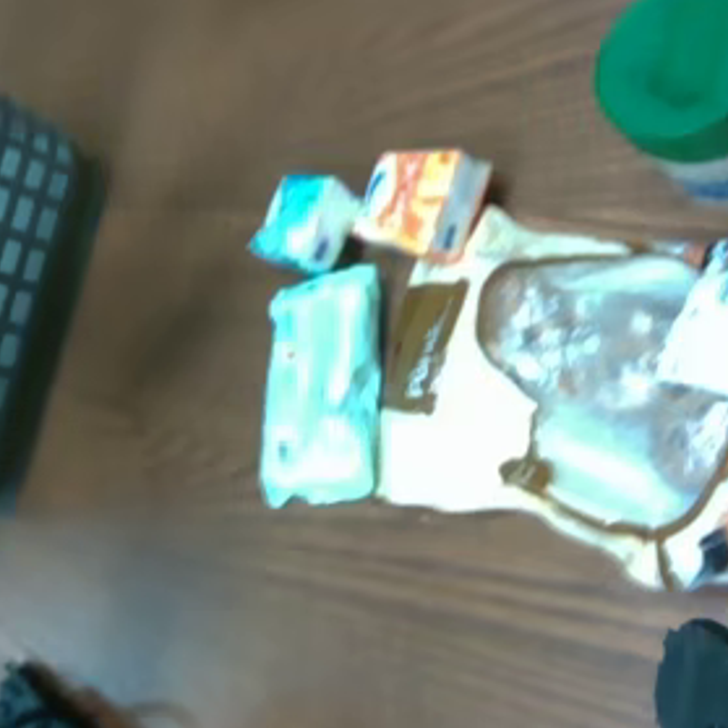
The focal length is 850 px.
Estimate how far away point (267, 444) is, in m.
0.489
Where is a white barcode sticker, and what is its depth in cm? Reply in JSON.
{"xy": [726, 353], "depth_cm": 30.5}
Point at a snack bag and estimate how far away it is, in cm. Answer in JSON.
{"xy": [622, 374], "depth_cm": 33.7}
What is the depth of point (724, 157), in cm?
29.4
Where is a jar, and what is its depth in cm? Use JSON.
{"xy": [721, 92], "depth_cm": 27.8}
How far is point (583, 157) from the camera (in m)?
0.406
